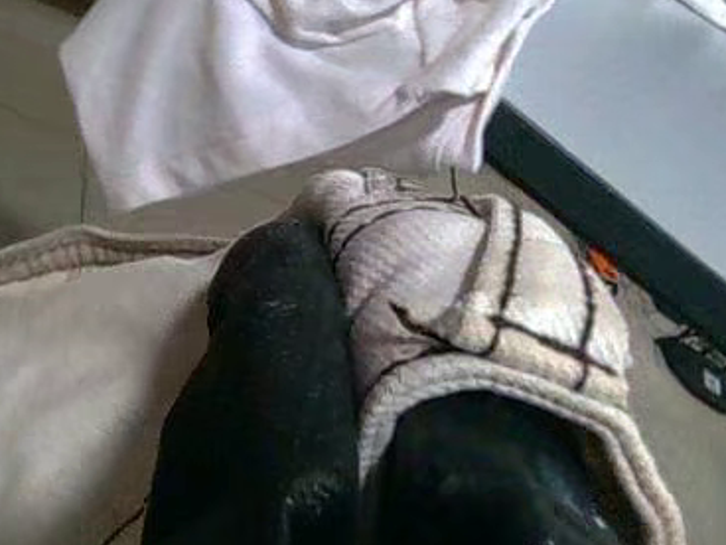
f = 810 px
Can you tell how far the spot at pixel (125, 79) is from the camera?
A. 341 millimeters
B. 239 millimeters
B

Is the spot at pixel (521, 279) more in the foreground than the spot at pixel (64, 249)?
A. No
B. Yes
B

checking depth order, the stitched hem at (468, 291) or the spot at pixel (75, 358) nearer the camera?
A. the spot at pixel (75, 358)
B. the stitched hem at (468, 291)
B

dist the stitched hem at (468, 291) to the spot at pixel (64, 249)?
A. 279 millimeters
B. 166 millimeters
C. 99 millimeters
C

